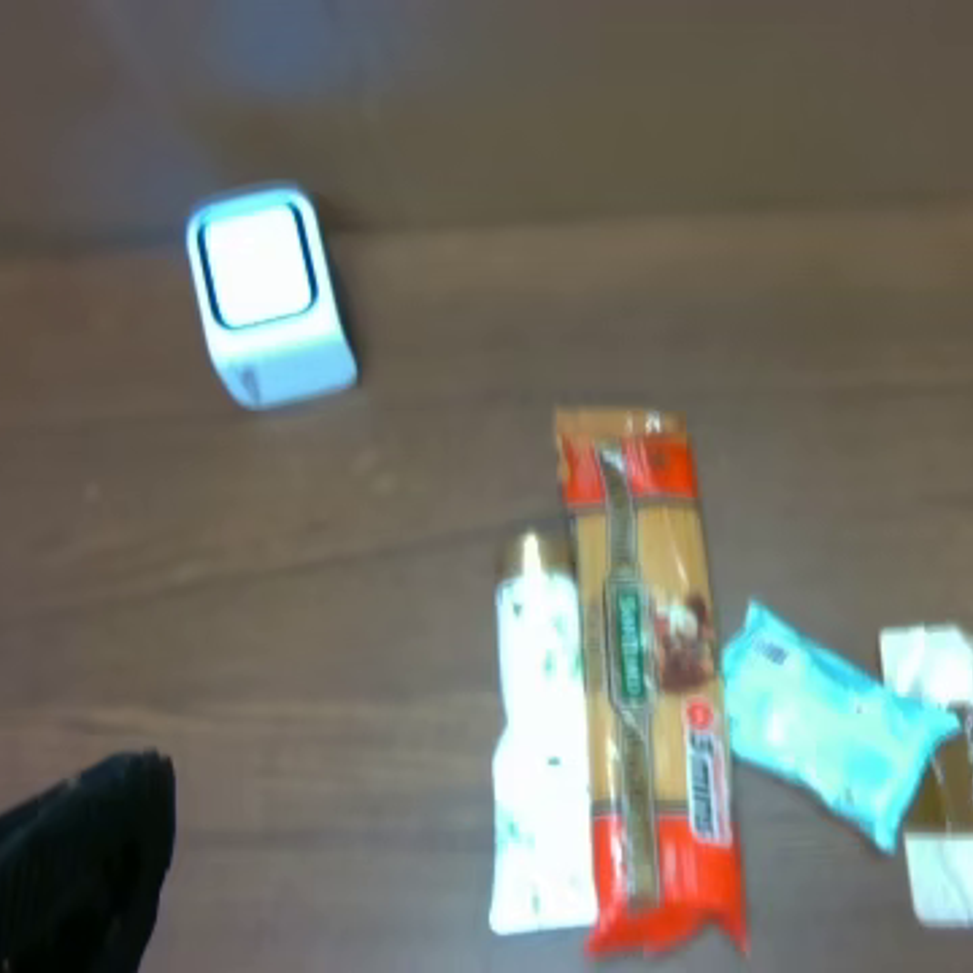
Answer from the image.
- Work out how far left or right the teal packet near column 836, row 733 is from the claw. Roughly is fine.
- right: 131 mm
- how far ahead of the gripper tips is the teal packet near column 836, row 733 along its axis
Roughly is fine.
- 308 mm
